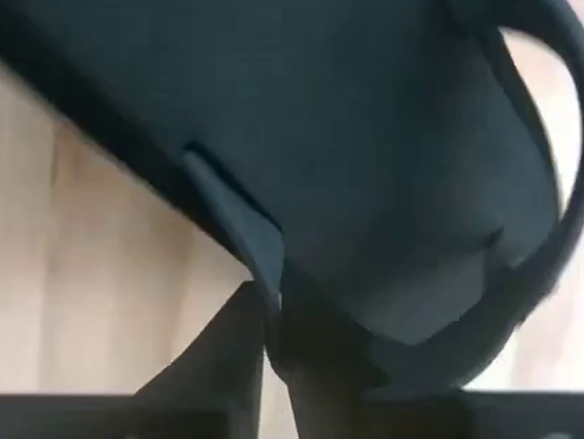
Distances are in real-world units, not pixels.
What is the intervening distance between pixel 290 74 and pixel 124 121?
58 millimetres

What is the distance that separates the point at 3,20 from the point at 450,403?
0.138 meters

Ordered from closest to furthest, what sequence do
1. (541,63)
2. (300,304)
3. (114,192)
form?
1. (300,304)
2. (114,192)
3. (541,63)

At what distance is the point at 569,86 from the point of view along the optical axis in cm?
23.9

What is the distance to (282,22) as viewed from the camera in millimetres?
150

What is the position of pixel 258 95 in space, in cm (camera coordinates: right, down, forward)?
(-1.2, -4.2, 15.0)

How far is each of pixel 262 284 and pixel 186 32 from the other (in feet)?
0.279

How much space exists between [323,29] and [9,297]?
0.446 feet

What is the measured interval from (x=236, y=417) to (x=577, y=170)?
0.260m

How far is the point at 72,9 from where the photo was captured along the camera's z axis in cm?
12.1

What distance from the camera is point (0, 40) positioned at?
0.115 metres

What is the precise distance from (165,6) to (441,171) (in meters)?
0.117

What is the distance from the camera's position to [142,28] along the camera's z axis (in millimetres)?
130

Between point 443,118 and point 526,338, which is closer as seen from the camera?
point 443,118

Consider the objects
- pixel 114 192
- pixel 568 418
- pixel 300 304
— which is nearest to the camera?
pixel 568 418

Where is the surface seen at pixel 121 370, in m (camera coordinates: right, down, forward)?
(-0.059, 0.052, 0.148)

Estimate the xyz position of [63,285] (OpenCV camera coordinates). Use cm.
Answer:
(-7.3, 2.1, 13.5)

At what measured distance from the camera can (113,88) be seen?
0.426ft

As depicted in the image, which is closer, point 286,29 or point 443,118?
point 286,29

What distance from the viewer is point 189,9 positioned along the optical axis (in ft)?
0.445

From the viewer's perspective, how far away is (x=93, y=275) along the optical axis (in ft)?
0.456

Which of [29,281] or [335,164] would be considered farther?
[335,164]

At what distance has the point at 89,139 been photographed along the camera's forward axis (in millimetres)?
130
